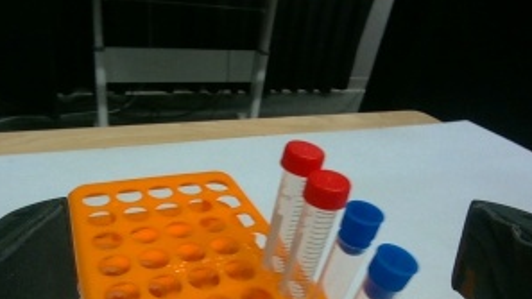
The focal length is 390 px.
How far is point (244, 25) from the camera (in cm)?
208.7
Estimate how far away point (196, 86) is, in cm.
234.3
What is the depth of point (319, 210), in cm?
18.0
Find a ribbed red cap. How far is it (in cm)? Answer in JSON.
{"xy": [301, 158], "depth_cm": 19.0}
